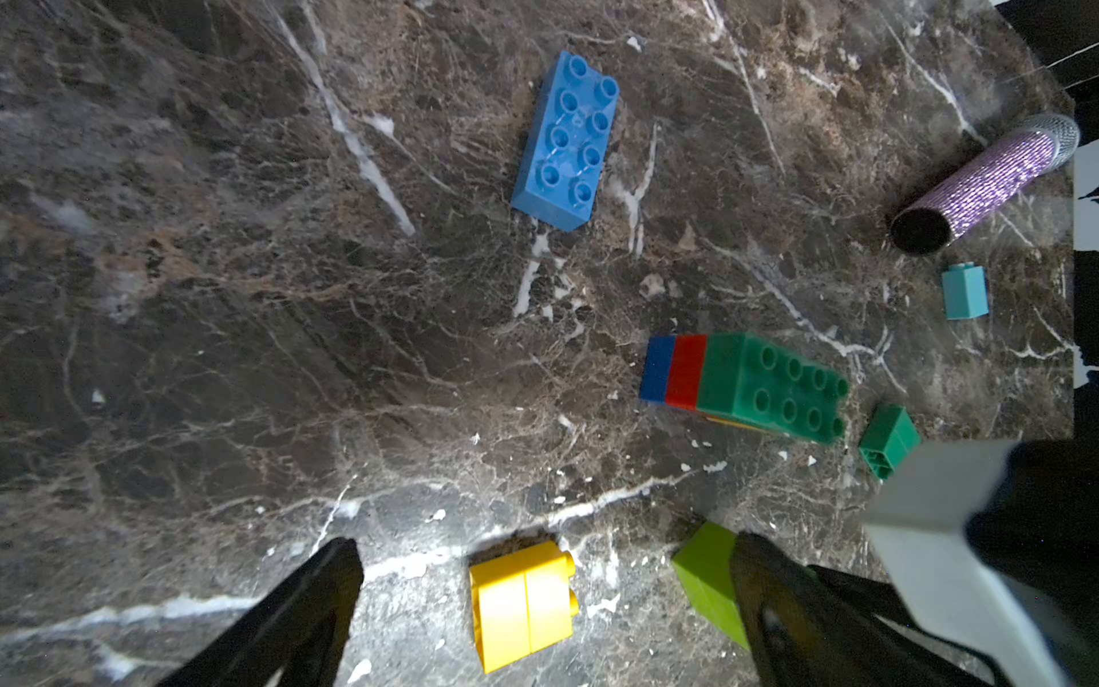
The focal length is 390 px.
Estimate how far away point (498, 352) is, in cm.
17.0
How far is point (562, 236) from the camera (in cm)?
18.5
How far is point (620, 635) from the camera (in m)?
0.19
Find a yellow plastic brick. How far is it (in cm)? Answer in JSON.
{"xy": [522, 604], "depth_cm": 15.4}
